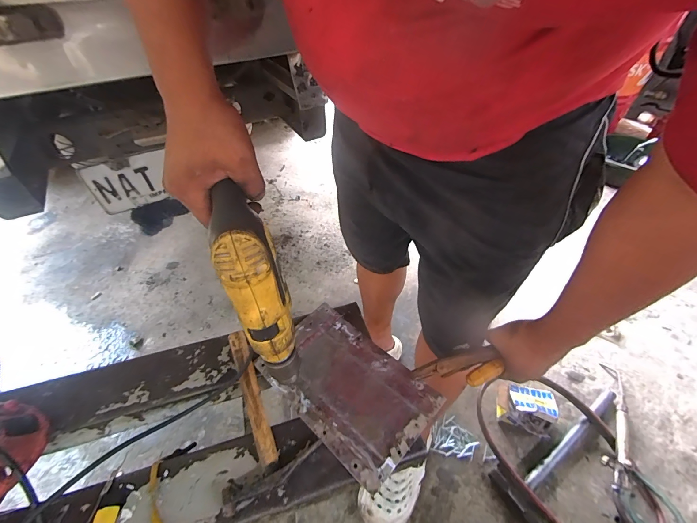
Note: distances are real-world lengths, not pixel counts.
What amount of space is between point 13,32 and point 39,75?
0.273ft

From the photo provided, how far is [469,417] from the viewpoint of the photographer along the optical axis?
0.94 meters

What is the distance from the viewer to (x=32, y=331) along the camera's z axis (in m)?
1.05

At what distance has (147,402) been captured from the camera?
0.46 metres

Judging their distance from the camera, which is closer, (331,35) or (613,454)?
(331,35)

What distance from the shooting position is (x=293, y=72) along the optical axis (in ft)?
2.28

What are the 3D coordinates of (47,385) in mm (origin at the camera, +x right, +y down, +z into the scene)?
(-456, 188, 479)

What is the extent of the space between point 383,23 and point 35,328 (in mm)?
1409

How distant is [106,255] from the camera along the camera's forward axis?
51.14 inches

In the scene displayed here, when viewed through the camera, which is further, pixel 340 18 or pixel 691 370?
pixel 691 370

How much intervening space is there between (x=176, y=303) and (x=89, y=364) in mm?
298

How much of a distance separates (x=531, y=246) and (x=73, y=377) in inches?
28.07

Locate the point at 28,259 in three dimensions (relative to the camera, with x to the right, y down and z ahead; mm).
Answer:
(-1272, -10, 1253)

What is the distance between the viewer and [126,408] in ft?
1.48

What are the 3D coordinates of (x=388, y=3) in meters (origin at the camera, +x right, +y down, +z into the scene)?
(0.029, -0.186, 0.228)

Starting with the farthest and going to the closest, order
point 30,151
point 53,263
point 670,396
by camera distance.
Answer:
point 53,263, point 670,396, point 30,151

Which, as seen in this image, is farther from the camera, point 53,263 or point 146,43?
point 53,263

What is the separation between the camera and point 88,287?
119.2 centimetres

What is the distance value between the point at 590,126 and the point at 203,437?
1.07m

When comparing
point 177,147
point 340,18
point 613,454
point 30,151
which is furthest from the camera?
point 613,454

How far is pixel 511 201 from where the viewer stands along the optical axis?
15.29 inches

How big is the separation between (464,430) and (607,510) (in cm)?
36.6

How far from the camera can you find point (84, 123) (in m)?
0.72
